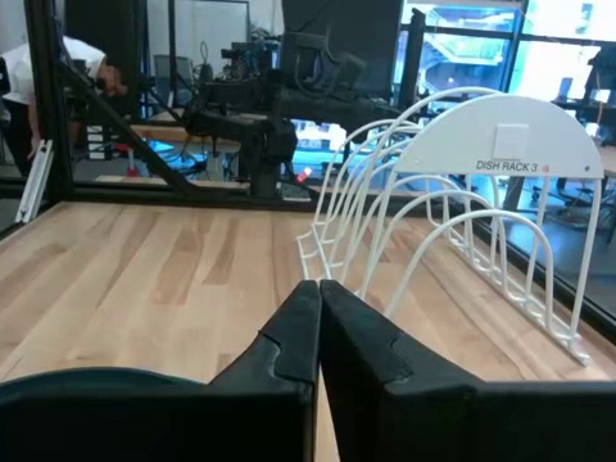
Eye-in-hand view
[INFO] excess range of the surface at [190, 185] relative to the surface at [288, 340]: 68 cm.
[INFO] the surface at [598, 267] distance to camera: 279 cm.
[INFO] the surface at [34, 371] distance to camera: 33 cm.
